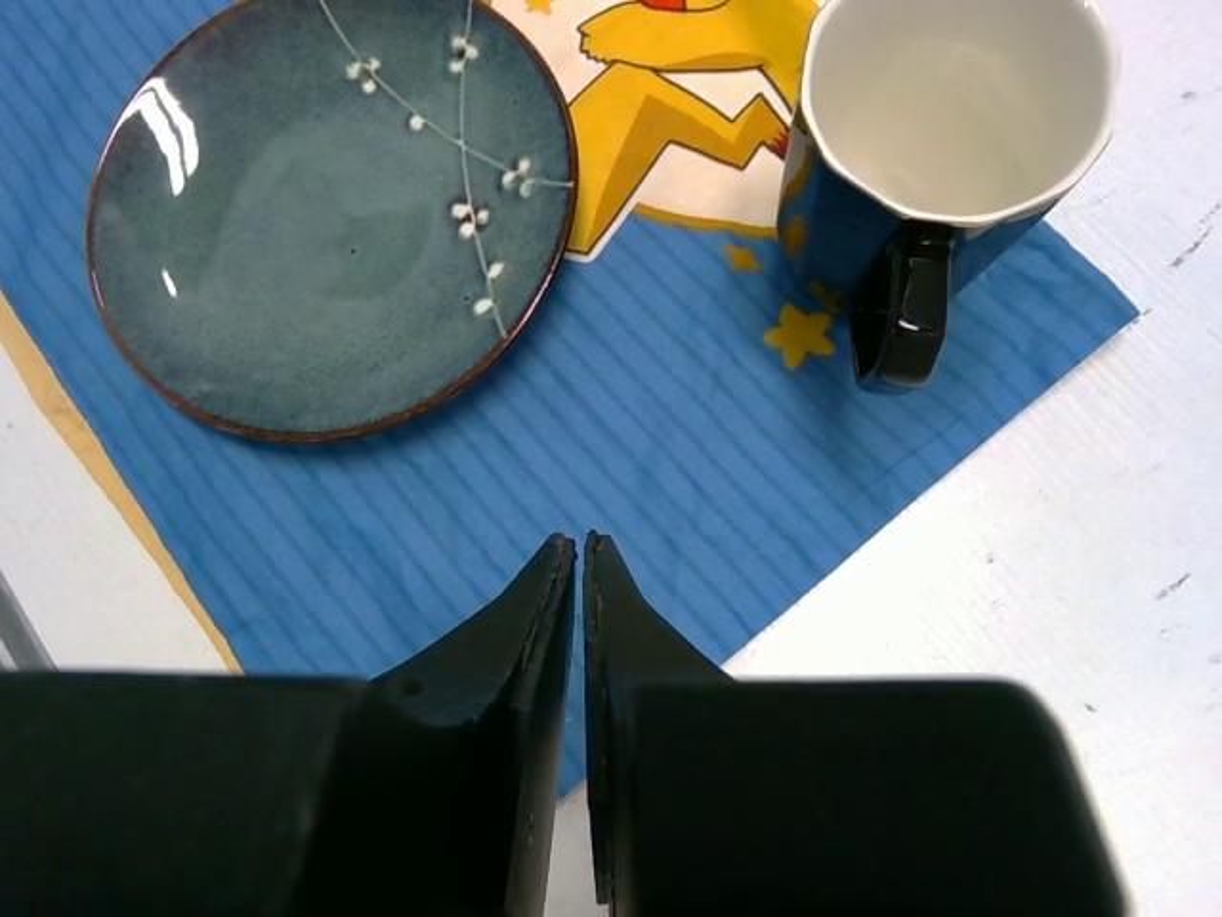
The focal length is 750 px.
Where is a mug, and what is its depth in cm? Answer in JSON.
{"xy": [951, 115], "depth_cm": 21.0}
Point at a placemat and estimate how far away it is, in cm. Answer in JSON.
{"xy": [676, 409], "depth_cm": 30.3}
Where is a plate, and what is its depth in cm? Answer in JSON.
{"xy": [333, 199], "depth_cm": 32.9}
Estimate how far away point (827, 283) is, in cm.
27.0
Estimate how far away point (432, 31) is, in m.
0.327
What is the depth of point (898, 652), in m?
0.279
